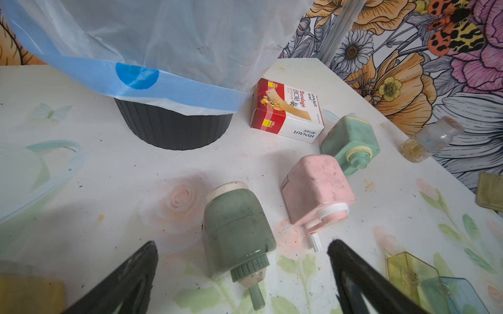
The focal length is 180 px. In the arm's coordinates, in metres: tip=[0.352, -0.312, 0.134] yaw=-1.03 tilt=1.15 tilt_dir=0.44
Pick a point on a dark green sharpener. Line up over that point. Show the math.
Dark green sharpener: at (240, 225)
Where the gripper would land: (230, 267)
Offset right in the image ≈ 0.005 m
Offset up in the image ≈ 0.027 m
Image right, in the arm's axes = (cos(yaw), sin(yaw)) = (cos(-1.03), sin(-1.03)) = (0.515, -0.857)
Image up, in the arm's axes = (-sin(yaw), cos(yaw)) = (0.857, 0.515)
Move = offset right × image right + offset up × image up = 0.005 × (0.515, -0.857) + 0.027 × (0.857, 0.515) = (0.026, 0.010) m
Goal = tip + move = (0.352, -0.312) + (0.026, 0.010) = (0.378, -0.302) m
Length of the move = √(0.026² + 0.010²) = 0.028 m
Lined up before the move (within 0.02 m)? 0.028 ≥ 0.02, so no
